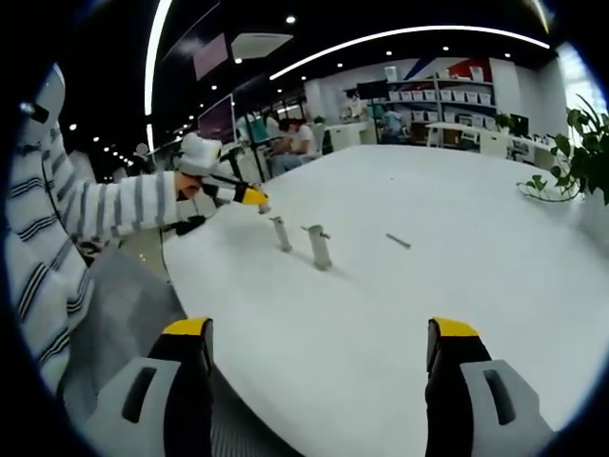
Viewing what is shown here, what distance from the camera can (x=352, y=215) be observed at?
1.333ft

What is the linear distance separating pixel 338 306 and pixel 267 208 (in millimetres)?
242

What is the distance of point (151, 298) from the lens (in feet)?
0.776

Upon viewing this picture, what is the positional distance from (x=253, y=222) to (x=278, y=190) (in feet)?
0.694

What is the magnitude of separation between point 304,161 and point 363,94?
241.6 centimetres

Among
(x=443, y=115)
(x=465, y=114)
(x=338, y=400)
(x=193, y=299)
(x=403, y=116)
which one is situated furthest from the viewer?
(x=403, y=116)

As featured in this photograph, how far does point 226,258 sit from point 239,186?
0.140m

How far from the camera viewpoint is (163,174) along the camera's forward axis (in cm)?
28.1

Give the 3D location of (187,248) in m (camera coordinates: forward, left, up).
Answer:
(0.443, 0.323, -0.039)

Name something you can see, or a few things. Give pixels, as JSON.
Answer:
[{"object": "striped sleeve", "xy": [114, 214]}]

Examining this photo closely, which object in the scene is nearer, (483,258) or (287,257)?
(483,258)

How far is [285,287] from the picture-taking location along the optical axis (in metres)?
0.271

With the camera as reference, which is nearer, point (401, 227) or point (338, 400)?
point (338, 400)

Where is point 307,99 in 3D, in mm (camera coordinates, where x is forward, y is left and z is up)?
(5038, 196, 3944)

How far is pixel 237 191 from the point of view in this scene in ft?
1.112

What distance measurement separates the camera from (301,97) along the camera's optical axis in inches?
197.78

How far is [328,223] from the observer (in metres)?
0.399

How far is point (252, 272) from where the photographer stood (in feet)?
1.027
